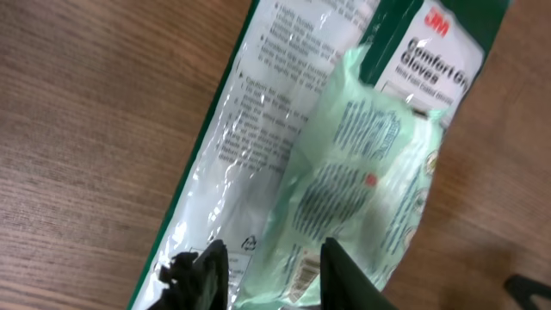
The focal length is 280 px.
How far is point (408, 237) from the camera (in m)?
0.132
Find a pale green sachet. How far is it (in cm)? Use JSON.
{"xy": [358, 175], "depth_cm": 11.6}
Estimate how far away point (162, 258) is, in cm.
14.2
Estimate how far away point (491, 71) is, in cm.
17.5
